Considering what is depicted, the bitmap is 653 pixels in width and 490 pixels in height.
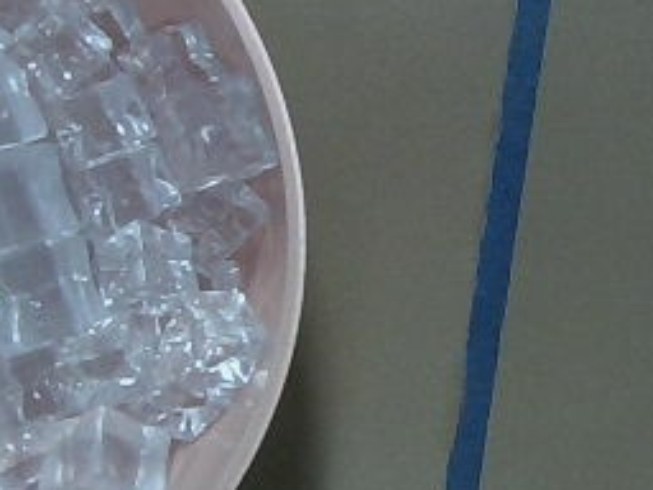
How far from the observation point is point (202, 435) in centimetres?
31.0

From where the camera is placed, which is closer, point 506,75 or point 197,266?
point 197,266

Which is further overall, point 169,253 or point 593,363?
point 593,363

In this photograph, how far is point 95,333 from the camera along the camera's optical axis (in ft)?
1.010

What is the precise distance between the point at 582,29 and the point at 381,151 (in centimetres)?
6.9

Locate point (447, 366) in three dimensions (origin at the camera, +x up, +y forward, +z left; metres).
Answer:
(-0.036, 0.346, -0.036)

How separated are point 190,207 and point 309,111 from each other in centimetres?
5.7

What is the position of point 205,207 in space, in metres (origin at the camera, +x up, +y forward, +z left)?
(0.010, 0.308, 0.031)

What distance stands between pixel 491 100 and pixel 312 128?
0.053 m

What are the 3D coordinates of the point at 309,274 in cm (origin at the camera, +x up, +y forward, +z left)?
(-0.9, 35.0, 0.5)

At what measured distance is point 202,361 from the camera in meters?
0.307

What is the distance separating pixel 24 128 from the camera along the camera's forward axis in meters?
0.302

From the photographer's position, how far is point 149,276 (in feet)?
1.012

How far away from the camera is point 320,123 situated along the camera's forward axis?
13.68 inches

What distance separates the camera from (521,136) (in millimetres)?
340

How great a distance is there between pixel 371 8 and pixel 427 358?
10.4 cm

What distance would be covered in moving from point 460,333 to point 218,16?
0.125m

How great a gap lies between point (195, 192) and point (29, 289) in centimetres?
4.7

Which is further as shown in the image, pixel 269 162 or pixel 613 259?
pixel 613 259

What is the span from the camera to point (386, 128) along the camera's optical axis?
34.5cm

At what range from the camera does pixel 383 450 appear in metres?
0.350
